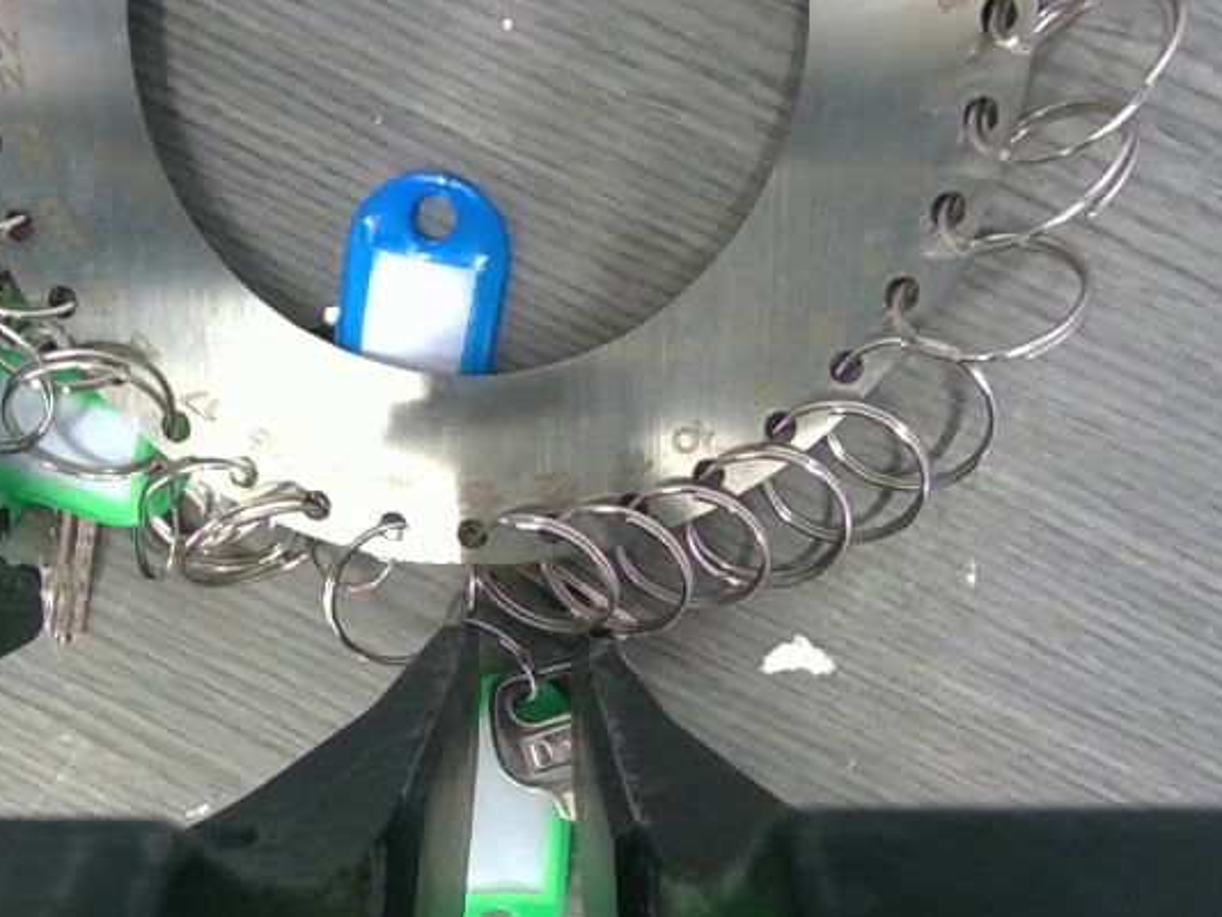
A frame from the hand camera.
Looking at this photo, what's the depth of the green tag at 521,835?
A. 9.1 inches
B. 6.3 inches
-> B. 6.3 inches
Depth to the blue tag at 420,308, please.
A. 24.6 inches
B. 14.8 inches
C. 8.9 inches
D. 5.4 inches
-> D. 5.4 inches
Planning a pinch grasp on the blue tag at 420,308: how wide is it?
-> 0.9 inches.
